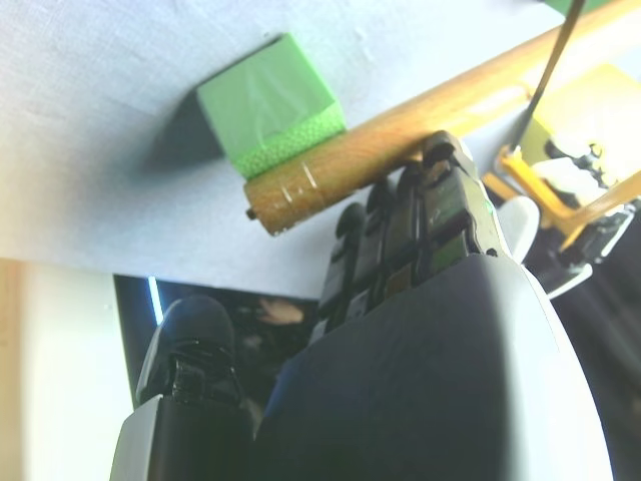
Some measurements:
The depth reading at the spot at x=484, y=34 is 8.7 inches.
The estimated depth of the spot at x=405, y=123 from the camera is 5.9 inches.
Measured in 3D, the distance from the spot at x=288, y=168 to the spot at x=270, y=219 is 1.0 inches.
